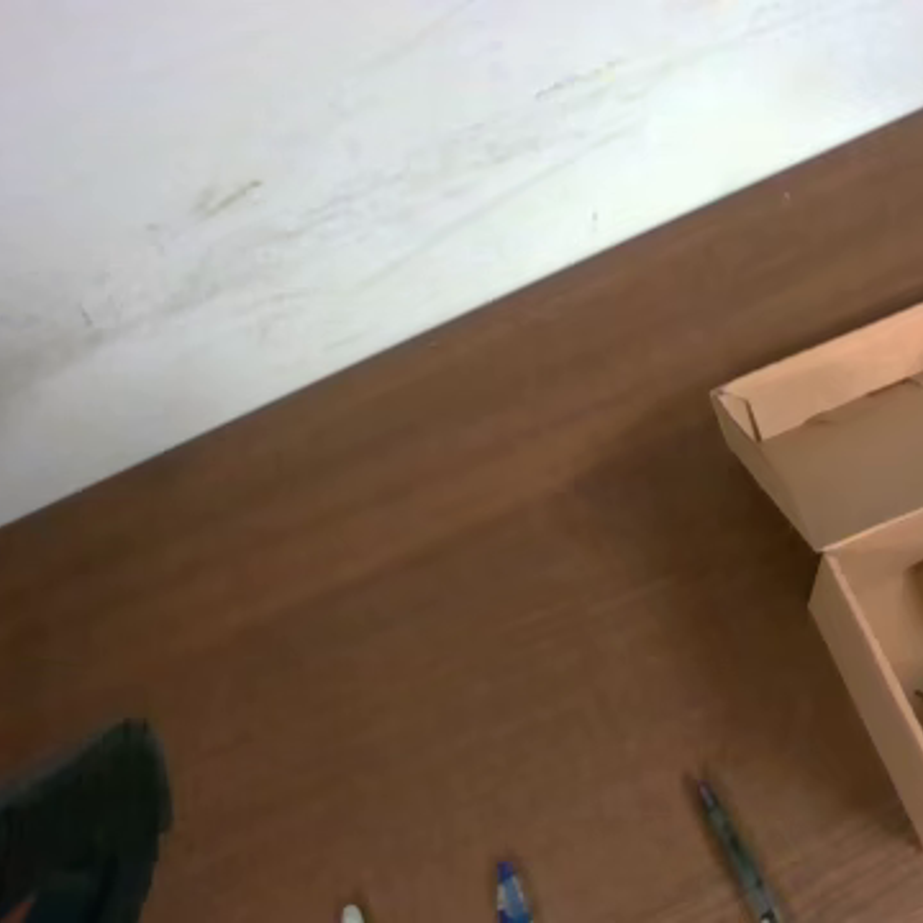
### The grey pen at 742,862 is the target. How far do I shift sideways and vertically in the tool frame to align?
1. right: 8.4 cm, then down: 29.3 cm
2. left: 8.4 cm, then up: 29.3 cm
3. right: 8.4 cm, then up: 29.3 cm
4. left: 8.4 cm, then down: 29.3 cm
1. right: 8.4 cm, then down: 29.3 cm

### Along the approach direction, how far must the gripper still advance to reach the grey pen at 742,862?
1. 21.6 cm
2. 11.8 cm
1. 21.6 cm

